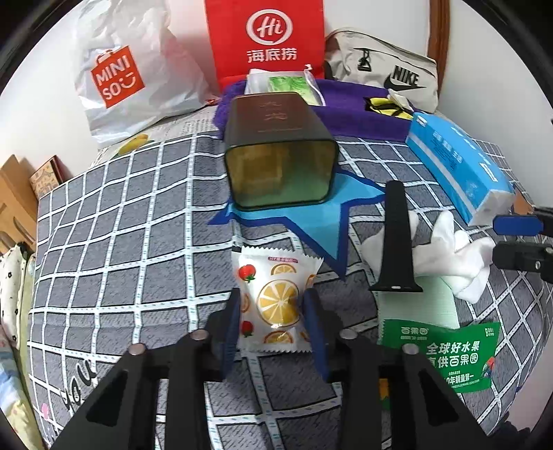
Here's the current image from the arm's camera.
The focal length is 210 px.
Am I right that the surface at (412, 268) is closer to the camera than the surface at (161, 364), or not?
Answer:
no
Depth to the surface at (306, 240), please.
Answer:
15.2 cm
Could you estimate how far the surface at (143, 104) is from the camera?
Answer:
25.2 cm
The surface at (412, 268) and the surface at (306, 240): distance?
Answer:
7.7 cm
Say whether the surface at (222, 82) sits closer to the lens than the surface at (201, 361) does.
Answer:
no
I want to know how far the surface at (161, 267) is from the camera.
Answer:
14.2 cm
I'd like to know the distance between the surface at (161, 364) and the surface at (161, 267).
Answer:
9.4 cm
